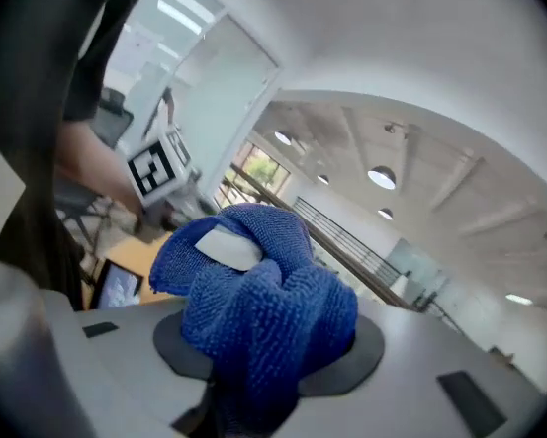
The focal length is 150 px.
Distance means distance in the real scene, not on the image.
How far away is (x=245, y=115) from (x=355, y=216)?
5866 millimetres

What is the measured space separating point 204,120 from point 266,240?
6.127 feet

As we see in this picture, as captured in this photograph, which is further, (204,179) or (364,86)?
(204,179)

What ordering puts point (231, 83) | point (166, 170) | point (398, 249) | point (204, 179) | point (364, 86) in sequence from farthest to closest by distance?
point (398, 249)
point (204, 179)
point (231, 83)
point (364, 86)
point (166, 170)

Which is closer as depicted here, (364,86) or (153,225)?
(153,225)

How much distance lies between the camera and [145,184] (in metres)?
0.144

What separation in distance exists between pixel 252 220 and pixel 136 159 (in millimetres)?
167

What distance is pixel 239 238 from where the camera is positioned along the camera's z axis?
0.297ft

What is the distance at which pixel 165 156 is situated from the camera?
140 mm

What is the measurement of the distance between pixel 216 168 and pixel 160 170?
183.6 cm

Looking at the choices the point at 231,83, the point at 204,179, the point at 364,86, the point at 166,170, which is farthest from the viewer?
the point at 204,179

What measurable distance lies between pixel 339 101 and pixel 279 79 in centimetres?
87.4

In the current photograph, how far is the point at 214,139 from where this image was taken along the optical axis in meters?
1.564

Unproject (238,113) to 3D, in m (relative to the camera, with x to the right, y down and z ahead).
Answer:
(-0.407, -1.257, 1.516)

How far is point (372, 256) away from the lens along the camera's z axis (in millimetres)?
5247

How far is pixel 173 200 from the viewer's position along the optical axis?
0.166 metres

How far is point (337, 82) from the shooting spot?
106.6 centimetres

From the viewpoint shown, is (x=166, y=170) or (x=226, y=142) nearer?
(x=166, y=170)

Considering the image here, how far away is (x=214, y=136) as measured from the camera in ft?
5.069

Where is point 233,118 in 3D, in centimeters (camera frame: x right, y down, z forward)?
(-46.5, -119.3, 152.3)

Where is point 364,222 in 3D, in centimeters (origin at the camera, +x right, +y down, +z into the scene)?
(374.3, 18.9, 565.3)

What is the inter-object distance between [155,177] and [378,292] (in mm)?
1039

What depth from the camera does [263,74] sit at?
1346 millimetres
